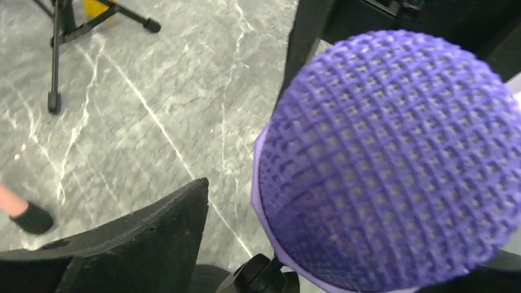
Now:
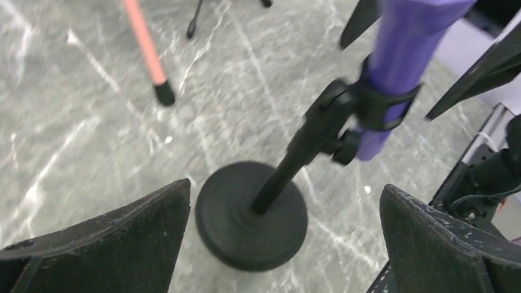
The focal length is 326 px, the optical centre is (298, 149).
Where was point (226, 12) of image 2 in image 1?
[101, 56]
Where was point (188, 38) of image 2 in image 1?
[53, 114]
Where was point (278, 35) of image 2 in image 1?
[178, 69]
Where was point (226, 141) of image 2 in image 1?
hidden
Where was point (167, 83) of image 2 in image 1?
[32, 205]
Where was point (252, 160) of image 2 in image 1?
hidden
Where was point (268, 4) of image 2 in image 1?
[155, 28]
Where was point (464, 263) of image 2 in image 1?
on the gripper
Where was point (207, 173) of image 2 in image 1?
out of view
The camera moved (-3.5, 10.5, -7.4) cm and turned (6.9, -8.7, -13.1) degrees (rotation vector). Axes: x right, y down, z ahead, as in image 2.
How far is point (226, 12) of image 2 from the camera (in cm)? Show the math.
In image 1: (101, 56)
Lens distortion: small
Corrected for the turn = (101, 56) rotated by (-6.9, 8.7, 13.1) degrees = (187, 69)
Parallax in y = 69 - 12 = 57 px
Pixels from centre = 69 - 149 = -80 px
Depth = (focal length · move down - pixels from centre · move ahead) / parallax = (326 · 10.5 - (-80) · (-7.4)) / 57 = (3423 - 592) / 57 = 2831 / 57 = 49.7 cm
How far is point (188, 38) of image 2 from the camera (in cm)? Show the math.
In image 1: (53, 114)
Lens distortion: small
Corrected for the turn = (53, 114) rotated by (-6.9, 8.7, 13.1) degrees = (134, 111)
Parallax in y = 111 - 38 = 73 px
Pixels from centre = 111 - 149 = -38 px
Depth = (focal length · move down - pixels from centre · move ahead) / parallax = (326 · 10.5 - (-38) · (-7.4)) / 73 = (3423 - 281.2) / 73 = 3141.8 / 73 = 43.0 cm
